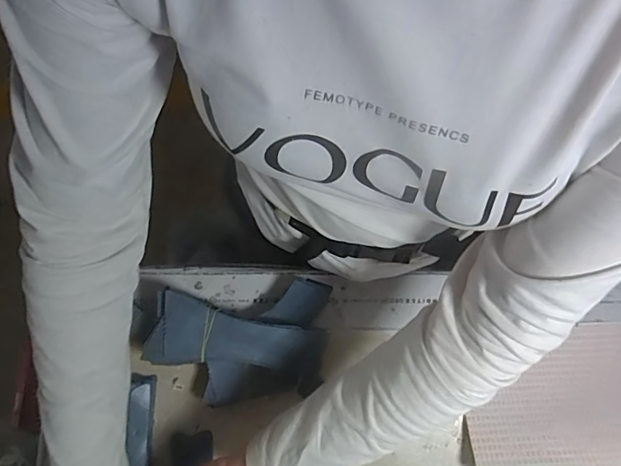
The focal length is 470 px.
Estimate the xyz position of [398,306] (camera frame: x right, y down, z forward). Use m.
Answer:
(0.097, 0.081, 0.522)

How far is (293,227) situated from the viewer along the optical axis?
1.446 ft

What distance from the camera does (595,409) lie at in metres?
0.471

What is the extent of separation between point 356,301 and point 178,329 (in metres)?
0.189

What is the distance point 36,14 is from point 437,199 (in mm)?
223

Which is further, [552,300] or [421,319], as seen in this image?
[421,319]

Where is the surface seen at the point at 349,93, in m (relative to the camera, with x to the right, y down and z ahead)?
(0.019, -0.066, 0.225)

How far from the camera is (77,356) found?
1.146 ft

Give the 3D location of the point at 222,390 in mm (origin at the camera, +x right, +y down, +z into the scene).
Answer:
(-89, 159, 475)

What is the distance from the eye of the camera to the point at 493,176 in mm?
233

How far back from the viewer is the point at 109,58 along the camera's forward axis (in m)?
0.247

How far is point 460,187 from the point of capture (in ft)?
0.800

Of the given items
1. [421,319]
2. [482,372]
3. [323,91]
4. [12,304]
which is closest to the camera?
[323,91]

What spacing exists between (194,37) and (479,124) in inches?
5.39

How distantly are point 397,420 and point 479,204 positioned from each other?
178 mm

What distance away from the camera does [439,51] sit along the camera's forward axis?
7.69 inches

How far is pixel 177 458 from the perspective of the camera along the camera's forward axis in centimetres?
48.5

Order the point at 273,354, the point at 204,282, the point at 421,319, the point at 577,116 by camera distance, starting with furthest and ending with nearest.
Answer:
the point at 204,282
the point at 273,354
the point at 421,319
the point at 577,116

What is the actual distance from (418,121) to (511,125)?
4.1 centimetres

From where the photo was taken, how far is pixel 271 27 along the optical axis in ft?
0.665

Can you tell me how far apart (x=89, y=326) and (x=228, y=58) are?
0.792 feet

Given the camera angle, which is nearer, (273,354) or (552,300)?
(552,300)

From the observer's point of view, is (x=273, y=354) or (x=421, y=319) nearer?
(x=421, y=319)
